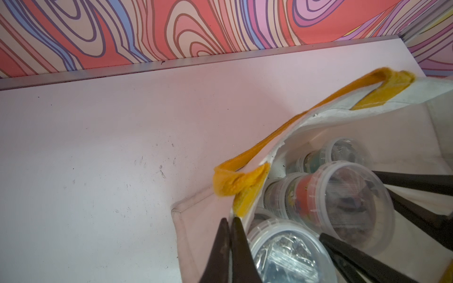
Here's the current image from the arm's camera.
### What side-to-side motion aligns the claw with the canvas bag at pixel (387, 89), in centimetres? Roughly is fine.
Right 14 cm

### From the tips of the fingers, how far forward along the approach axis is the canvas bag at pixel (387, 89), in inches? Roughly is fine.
3 in

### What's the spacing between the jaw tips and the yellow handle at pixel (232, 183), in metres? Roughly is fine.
0.03 m

